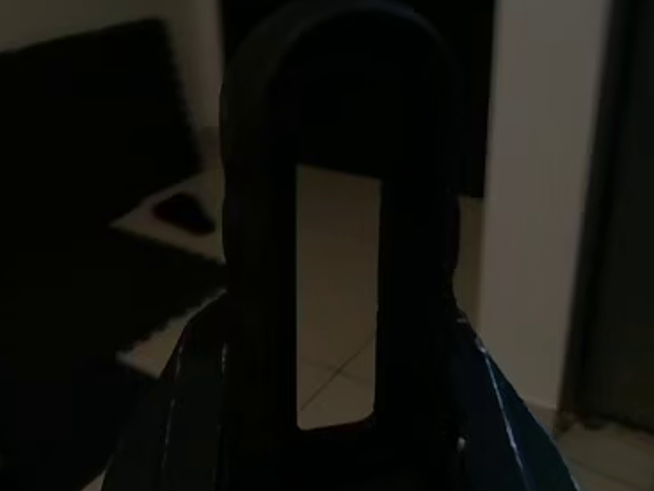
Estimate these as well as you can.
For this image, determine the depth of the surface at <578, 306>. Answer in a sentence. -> I'd say 119.5 cm.
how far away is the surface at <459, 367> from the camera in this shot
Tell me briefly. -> Looks like 8.2 cm.
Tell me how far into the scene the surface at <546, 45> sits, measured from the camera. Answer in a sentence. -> It's roughly 99.4 cm from the lens.
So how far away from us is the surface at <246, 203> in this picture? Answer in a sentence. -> That's 7.1 cm.
